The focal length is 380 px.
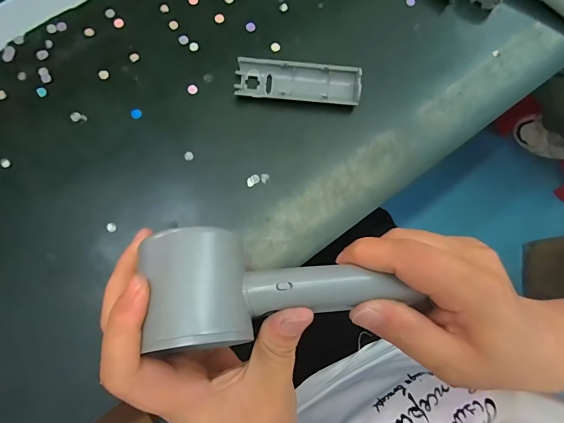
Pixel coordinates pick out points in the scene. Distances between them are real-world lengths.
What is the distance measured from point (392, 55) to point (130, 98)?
238mm

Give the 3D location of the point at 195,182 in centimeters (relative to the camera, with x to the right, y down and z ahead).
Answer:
(-7.1, -2.3, 31.2)

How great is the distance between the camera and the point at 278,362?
0.192 m

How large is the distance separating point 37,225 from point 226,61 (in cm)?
20.6

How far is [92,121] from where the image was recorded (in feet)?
1.044

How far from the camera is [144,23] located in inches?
13.34

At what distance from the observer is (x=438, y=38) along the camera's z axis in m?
0.360

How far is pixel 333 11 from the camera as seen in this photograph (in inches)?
13.86

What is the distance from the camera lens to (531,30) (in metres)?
0.361

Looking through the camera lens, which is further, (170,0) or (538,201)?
(538,201)

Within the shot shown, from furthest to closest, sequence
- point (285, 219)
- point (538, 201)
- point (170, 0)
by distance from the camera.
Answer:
point (538, 201)
point (170, 0)
point (285, 219)

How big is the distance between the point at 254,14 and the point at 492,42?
0.731 ft

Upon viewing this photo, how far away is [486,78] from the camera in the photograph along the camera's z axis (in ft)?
1.133

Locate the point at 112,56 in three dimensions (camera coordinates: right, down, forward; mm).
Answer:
(-146, -134, 330)

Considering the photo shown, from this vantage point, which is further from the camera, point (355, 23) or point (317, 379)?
point (317, 379)

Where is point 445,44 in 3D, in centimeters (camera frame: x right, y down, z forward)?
(15.3, -15.6, 35.9)

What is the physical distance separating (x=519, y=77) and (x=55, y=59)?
1.348ft

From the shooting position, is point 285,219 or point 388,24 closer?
point 285,219

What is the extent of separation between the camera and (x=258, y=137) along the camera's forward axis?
1.059 feet

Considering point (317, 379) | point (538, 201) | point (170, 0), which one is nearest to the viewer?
point (170, 0)

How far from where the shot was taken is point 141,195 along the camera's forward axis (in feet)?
1.011

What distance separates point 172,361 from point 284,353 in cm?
5.6

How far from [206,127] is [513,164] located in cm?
119.6
